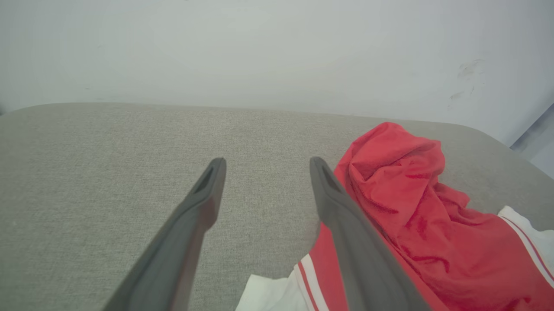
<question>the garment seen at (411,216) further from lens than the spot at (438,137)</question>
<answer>No.</answer>
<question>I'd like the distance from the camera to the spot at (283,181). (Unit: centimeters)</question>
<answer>27 cm.</answer>
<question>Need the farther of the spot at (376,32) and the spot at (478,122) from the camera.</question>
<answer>The spot at (478,122).</answer>
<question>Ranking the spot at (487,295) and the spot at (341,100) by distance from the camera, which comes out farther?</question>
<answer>The spot at (341,100).</answer>
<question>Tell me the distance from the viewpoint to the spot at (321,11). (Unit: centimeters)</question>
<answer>50 cm.</answer>
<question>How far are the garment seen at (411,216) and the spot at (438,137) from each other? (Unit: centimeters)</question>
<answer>31 cm.</answer>
